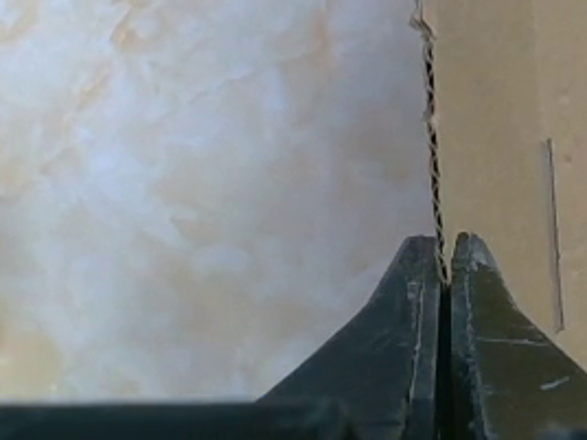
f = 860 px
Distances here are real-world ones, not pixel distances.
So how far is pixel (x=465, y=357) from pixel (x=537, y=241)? Approx. 13.0 centimeters
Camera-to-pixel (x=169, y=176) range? Approx. 41.9 centimeters
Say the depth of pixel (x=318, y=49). Approx. 43.3 centimeters
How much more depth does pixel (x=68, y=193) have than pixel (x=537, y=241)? Approx. 20.6 centimeters
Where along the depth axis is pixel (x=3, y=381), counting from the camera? Approx. 39.7 centimeters
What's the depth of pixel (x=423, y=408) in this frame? Approx. 7.9 centimeters
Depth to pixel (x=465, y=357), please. Approx. 9.2 centimeters
